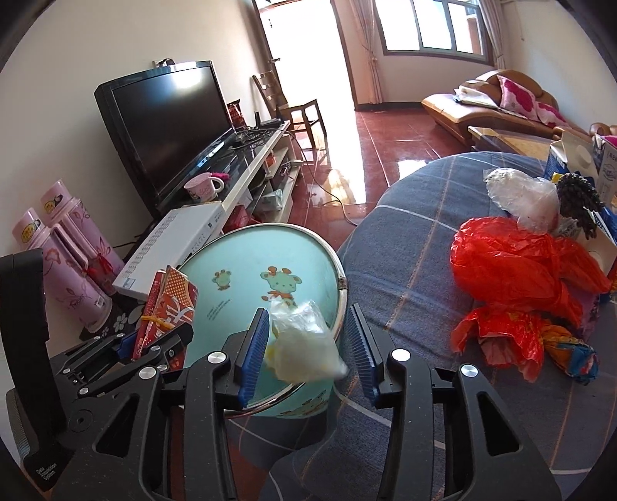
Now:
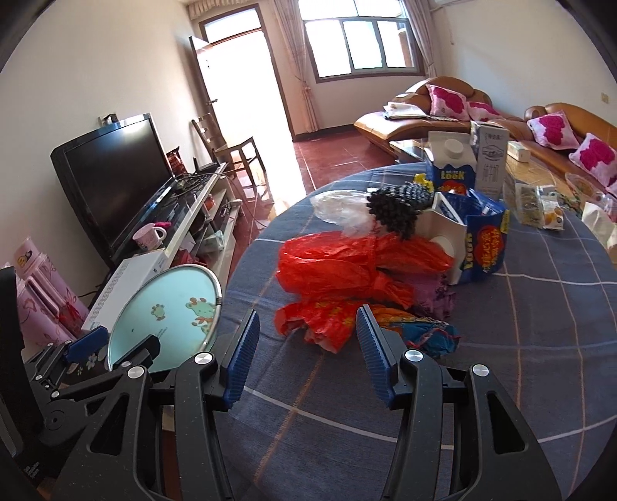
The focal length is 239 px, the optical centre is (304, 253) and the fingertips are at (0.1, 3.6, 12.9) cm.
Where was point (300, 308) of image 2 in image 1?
[493, 319]
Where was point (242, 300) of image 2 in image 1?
[383, 290]
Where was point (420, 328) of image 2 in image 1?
[581, 352]
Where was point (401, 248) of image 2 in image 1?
[575, 257]
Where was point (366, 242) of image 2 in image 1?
[547, 242]
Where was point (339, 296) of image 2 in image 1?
[526, 307]
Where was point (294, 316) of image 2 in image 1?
[491, 331]
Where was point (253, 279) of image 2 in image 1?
[392, 260]
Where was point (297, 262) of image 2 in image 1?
[493, 254]
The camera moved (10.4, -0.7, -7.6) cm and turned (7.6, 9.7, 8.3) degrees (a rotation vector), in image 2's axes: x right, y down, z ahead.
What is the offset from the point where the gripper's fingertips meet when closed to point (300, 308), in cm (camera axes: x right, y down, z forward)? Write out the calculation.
In image 1: (493, 319)
Lens distortion: too large to triangulate
Depth by eye: about 19.7 cm
Right of the camera: about -0.4 cm
Down from the camera: about 4.7 cm
Offset = (right, down, depth) - fingertips = (-0.4, 4.7, 19.7) - (0.1, 3.6, 12.9) = (-0.5, 1.1, 6.8) cm
Between the fingers? no
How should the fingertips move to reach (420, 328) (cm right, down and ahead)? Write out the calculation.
In image 1: (581, 352)
Lens distortion: too large to triangulate
Depth by eye: about 16.3 cm
Right of the camera: about 9.0 cm
Down from the camera: about 5.9 cm
Offset = (right, down, depth) - fingertips = (9.0, 5.9, 16.3) - (0.1, 3.6, 12.9) = (8.9, 2.3, 3.4) cm
Between the fingers? no
